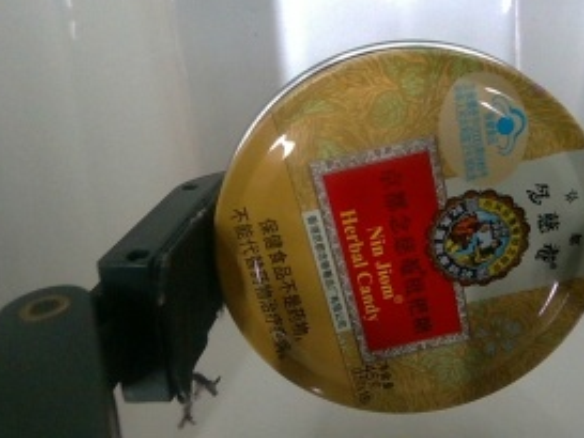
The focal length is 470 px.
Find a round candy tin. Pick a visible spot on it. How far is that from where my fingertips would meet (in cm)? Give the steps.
Where the fingertips would meet: at (391, 208), depth: about 11.2 cm
Round candy tin: at (413, 208), depth: about 7.8 cm
Ahead = object depth - fingertip depth = 7.8 - 11.2 = -3.4 cm
Right of the fingertips: about 0.1 cm
Down from the fingertips: about -0.2 cm
Total distance = sqrt(ahead^2 + right^2 + down^2) = sqrt((-3.4)^2 + 0.1^2 + (-0.2)^2) = 3.4 cm
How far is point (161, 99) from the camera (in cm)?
15.6
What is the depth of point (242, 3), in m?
0.147
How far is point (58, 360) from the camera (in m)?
0.054
